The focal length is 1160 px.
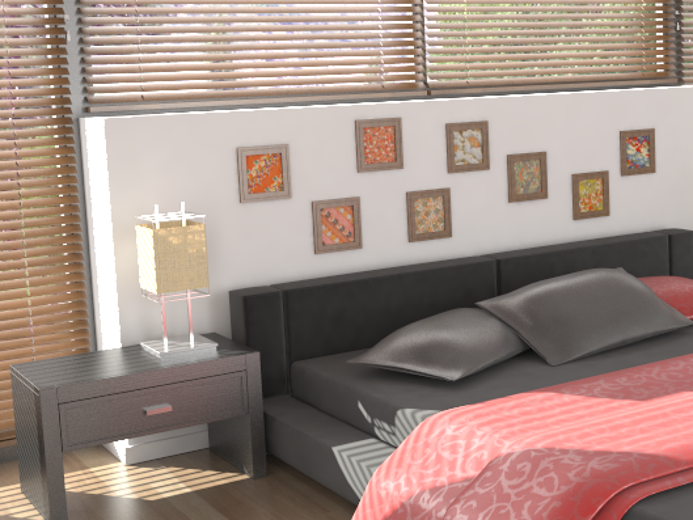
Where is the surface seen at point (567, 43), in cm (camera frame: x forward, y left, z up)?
(527, -102, 100)

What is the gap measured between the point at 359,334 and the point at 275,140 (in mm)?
777

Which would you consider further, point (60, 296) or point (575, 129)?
point (575, 129)

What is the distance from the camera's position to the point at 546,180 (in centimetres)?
486

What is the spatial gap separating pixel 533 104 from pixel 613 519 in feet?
8.32

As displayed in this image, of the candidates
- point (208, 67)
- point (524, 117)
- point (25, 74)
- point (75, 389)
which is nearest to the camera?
point (75, 389)

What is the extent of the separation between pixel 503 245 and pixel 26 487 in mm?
2075

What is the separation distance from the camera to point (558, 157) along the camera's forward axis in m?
4.89

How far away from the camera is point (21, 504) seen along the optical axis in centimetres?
382

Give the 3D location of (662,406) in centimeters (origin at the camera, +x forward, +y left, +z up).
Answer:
(317, -87, -41)

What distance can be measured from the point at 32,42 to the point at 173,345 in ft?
3.85

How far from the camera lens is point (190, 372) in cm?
375

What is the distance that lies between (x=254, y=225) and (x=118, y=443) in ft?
2.95

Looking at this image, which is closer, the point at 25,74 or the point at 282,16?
the point at 25,74

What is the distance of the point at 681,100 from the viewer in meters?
5.18

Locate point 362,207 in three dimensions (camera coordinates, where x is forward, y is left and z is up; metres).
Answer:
(4.48, -0.06, 0.20)

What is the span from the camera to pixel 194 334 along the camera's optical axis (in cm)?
409

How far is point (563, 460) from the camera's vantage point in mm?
2813

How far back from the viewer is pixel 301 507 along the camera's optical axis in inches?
142

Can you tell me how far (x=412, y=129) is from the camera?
454cm

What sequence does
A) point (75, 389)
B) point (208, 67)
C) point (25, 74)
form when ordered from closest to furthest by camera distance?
point (75, 389), point (25, 74), point (208, 67)

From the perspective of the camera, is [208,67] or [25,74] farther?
[208,67]

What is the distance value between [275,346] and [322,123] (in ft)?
2.80
